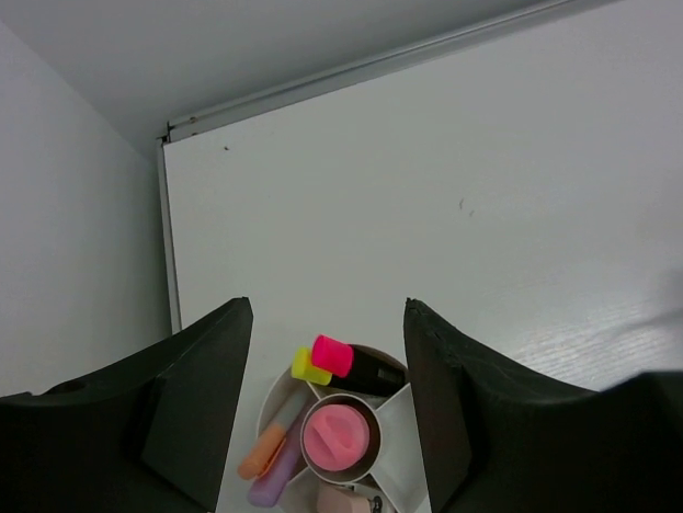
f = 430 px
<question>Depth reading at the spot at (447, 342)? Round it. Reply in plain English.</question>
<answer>From where the picture was taken, the spot at (447, 342) is about 10 cm away.</answer>
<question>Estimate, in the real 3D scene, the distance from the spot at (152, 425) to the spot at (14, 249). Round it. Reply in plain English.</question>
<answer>The spot at (152, 425) and the spot at (14, 249) are 43 cm apart.</answer>
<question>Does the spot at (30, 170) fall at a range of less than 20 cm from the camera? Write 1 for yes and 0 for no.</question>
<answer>0</answer>
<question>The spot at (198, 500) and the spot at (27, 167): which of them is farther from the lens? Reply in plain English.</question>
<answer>Between the spot at (27, 167) and the spot at (198, 500), the one that lies farther from the camera is the spot at (27, 167).</answer>
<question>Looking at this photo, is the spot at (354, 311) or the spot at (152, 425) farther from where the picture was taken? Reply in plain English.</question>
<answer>Between the spot at (354, 311) and the spot at (152, 425), the object deeper in the scene is the spot at (354, 311).</answer>
